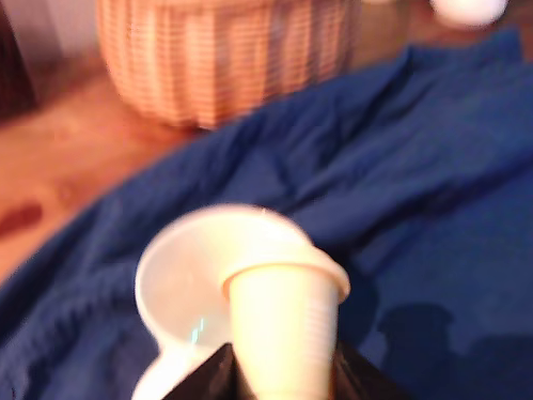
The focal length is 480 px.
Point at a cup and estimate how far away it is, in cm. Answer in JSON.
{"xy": [284, 291], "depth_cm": 11.5}
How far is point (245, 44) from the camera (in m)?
0.34
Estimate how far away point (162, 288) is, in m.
0.23
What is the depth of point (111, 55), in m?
0.38
